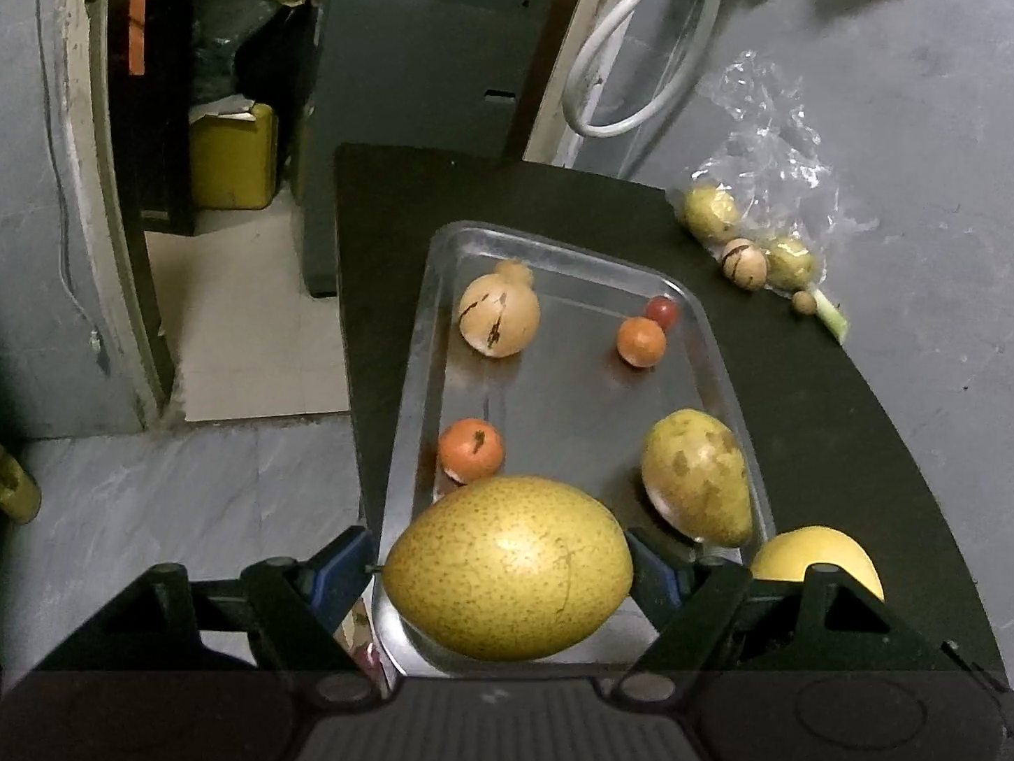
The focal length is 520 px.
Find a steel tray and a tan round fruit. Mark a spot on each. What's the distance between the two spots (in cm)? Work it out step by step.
Steel tray: at (575, 414), depth ≈ 29.0 cm
Tan round fruit: at (513, 569), depth ≈ 11.9 cm
Offset in the image plane ≈ 5.3 cm
Depth offset = 29.0 - 11.9 = 17.1 cm
Total distance = √(offset in the image plane² + depth offset²) = √(5.3² + 17.1²) = 17.9 cm
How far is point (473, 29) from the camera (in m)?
0.864
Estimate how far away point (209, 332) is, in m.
1.163
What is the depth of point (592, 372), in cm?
31.6
